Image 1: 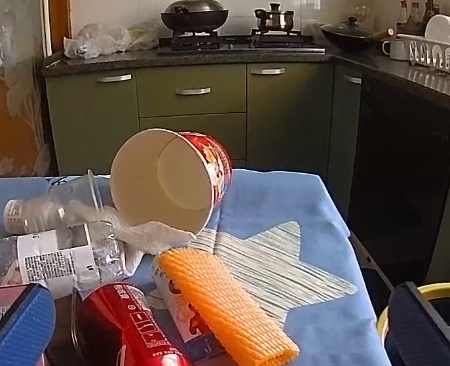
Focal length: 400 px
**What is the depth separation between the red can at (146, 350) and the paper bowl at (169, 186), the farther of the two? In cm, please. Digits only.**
22.8

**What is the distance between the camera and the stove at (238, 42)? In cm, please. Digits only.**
178.5

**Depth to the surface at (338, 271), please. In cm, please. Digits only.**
42.0

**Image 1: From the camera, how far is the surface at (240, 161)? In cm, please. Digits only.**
180.6

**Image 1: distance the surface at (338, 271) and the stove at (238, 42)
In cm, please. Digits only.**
155.5

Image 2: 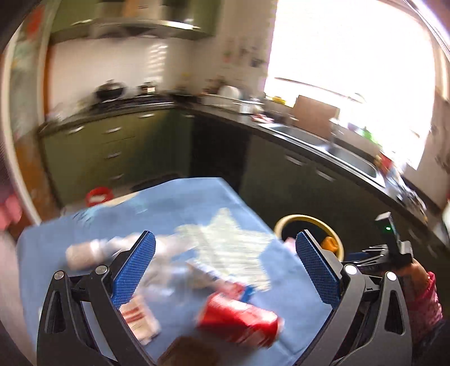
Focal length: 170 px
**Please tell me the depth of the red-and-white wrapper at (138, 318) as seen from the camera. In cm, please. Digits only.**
16.7

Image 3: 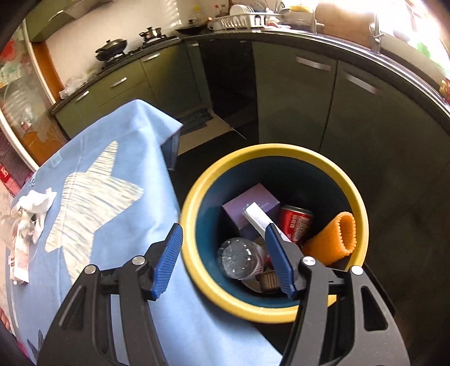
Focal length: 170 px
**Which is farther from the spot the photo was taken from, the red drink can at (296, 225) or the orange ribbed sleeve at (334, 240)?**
red drink can

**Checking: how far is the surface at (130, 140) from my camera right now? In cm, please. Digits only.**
23.7

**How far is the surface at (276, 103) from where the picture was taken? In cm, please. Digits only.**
66.4

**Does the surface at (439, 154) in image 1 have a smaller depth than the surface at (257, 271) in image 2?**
No.

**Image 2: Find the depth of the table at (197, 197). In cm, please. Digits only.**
44.9

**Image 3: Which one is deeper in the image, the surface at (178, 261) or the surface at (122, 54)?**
surface at (122, 54)

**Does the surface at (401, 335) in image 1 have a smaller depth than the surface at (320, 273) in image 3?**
No.

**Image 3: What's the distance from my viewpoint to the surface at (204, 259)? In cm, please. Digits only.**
19.5

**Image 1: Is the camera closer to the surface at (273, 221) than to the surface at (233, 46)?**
Yes.

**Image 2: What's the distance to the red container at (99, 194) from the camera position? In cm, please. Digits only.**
114.6

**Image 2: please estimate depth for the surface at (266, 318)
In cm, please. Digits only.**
17.1

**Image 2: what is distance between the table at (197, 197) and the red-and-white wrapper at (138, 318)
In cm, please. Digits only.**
32.6

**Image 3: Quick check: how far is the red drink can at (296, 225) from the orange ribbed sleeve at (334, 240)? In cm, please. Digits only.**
8.4

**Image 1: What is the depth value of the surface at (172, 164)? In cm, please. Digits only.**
46.2

